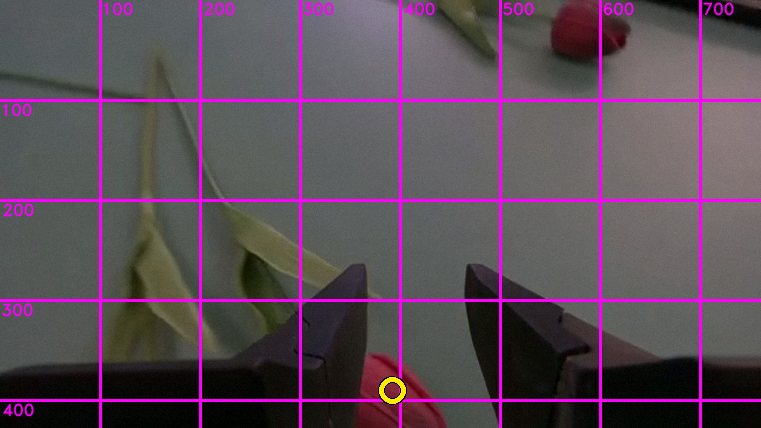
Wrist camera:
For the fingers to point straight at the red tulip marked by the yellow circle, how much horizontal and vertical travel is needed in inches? left by 0.3 / down by 2.3
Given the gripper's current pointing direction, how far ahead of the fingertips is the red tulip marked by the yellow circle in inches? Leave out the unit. 0.7
